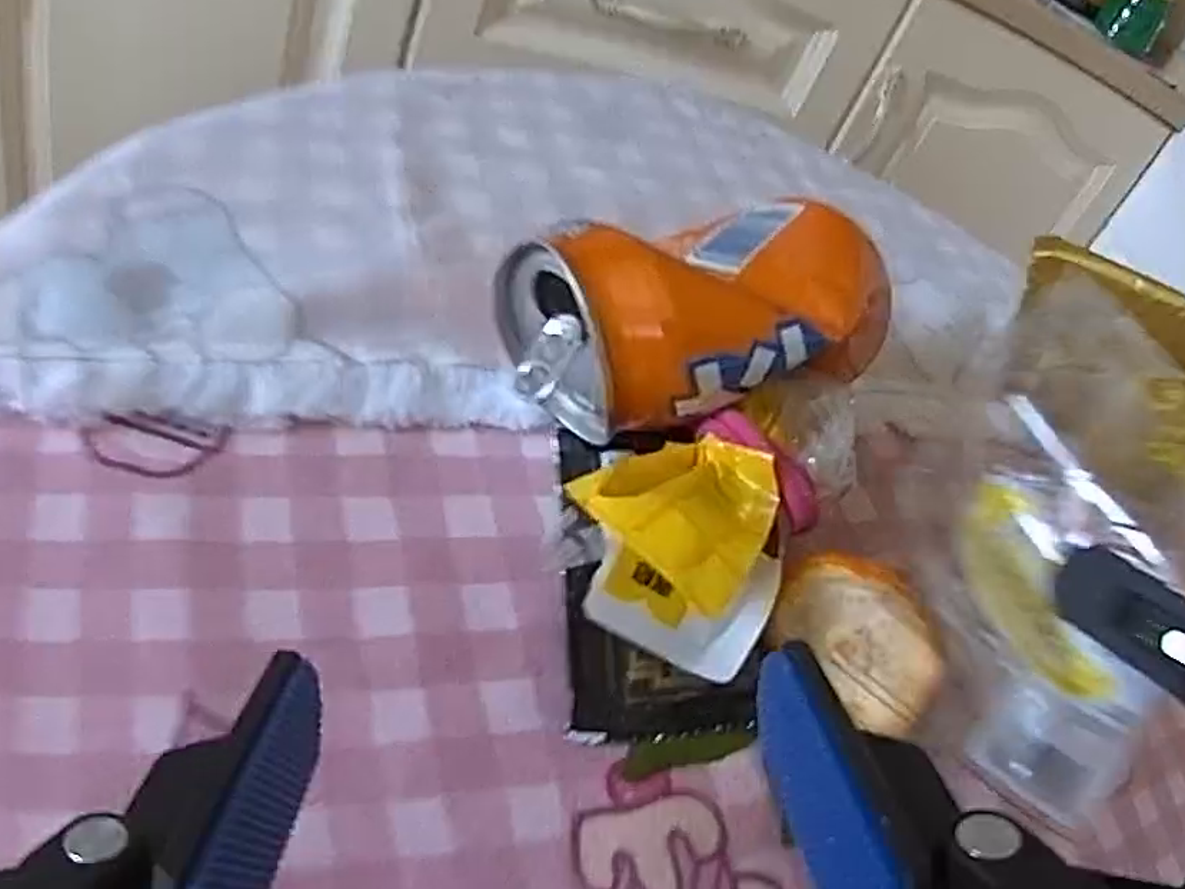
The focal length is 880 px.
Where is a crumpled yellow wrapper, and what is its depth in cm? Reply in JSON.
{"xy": [681, 538], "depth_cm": 17.8}
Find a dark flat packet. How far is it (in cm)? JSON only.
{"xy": [645, 681], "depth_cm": 18.1}
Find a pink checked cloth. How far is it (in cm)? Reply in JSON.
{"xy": [102, 573], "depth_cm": 17.0}
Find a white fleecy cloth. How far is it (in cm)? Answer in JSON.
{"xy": [273, 230], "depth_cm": 25.1}
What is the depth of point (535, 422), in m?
0.23
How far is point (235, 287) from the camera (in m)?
0.23
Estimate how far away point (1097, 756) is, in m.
0.16
